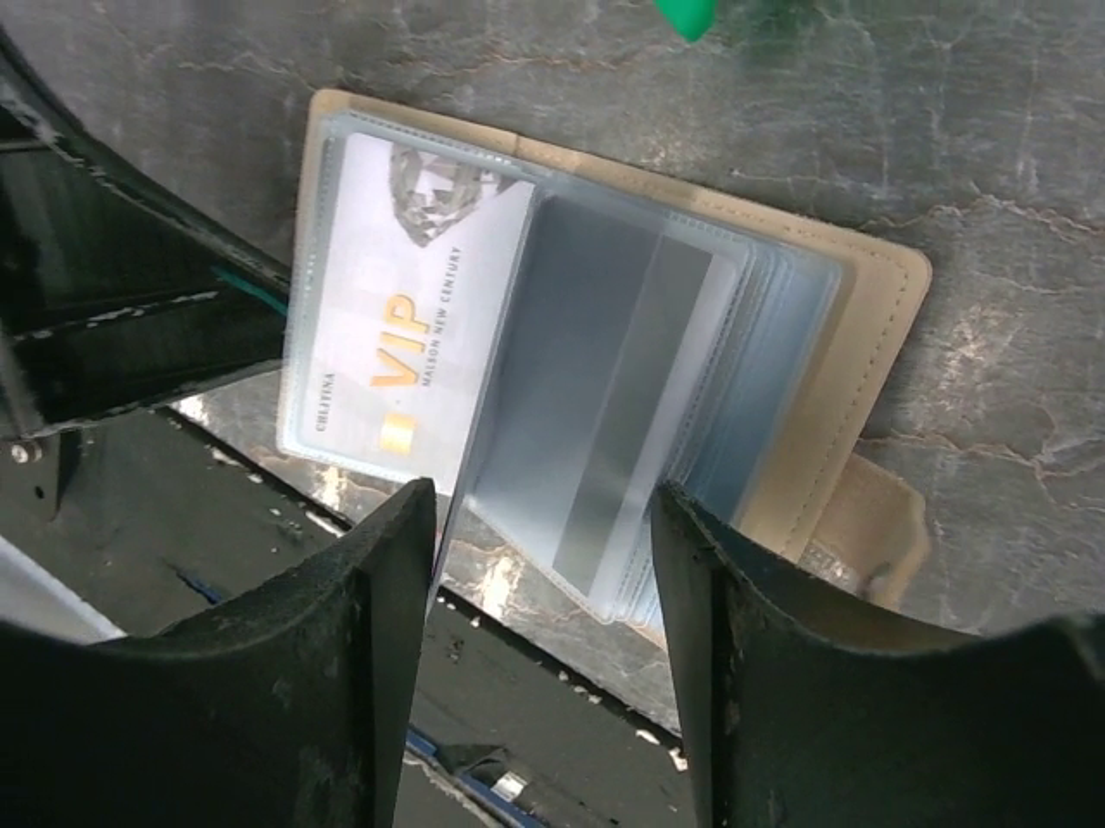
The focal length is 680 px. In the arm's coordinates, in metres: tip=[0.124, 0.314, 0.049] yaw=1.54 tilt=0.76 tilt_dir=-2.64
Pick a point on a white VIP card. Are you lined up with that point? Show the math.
White VIP card: at (404, 301)
Going straight down, the gripper lands at: (552, 487)
Offset right in the image ≈ -0.047 m
Offset up in the image ≈ 0.040 m
Image right, in the arm's axes = (cos(yaw), sin(yaw)) = (cos(1.54), sin(1.54)) = (0.031, 1.000)
Image up, in the arm's axes = (-sin(yaw), cos(yaw)) = (-1.000, 0.031)
Move = offset right · image right + offset up · image up = -0.047 · (0.031, 1.000) + 0.040 · (-1.000, 0.031) = (-0.041, -0.046) m
New position = tip + move = (0.124, 0.314) + (-0.041, -0.046) = (0.083, 0.268) m
Distance to move = √((-0.041)² + (-0.046)²) = 0.062 m
Lined up (within 0.02 m)? 0.062 ≥ 0.02, so no
